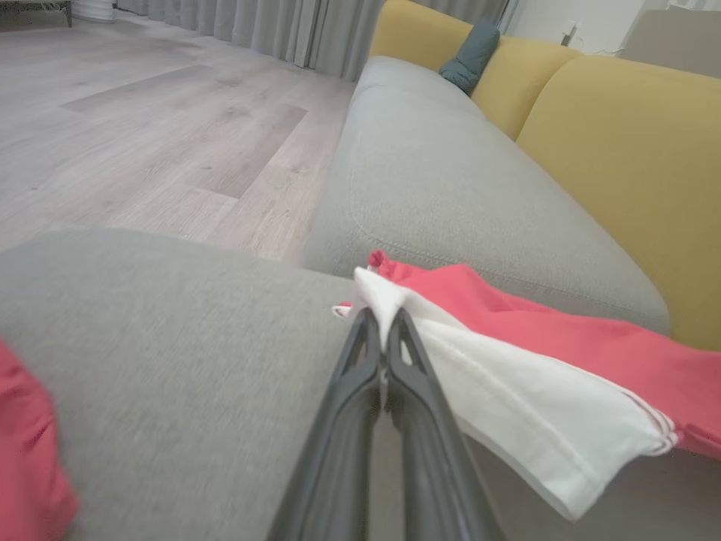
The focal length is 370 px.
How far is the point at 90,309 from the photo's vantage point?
0.732 feet

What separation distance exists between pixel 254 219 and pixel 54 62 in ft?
4.67

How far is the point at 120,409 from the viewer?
17.4cm

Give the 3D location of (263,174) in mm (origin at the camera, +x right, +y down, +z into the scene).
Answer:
(-335, -331, 1306)

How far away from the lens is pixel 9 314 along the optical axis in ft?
0.68

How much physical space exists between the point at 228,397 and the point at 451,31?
2633mm

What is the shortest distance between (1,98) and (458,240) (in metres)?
1.61

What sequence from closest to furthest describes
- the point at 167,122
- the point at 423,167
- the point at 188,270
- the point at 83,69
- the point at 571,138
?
the point at 188,270 < the point at 423,167 < the point at 571,138 < the point at 167,122 < the point at 83,69

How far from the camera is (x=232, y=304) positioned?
0.25 metres

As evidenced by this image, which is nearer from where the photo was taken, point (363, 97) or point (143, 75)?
point (363, 97)

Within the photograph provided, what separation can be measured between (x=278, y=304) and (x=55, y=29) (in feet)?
9.22

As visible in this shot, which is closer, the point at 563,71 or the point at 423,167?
the point at 423,167

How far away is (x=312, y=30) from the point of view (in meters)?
3.10

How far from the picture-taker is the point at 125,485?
147 mm

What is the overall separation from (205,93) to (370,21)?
1912 millimetres

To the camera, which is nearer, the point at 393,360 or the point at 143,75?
the point at 393,360

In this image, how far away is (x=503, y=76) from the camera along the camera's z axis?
1.67 m

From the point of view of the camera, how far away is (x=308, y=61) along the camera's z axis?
3.23 m

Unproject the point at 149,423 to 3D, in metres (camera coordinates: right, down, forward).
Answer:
(-0.098, 0.071, 0.171)

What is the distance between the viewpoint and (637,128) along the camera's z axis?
2.574 ft

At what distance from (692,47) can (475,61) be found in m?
1.13

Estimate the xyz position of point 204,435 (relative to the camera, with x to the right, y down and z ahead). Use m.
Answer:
(-0.073, 0.078, 0.172)

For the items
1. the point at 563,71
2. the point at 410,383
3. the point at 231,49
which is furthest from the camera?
the point at 231,49
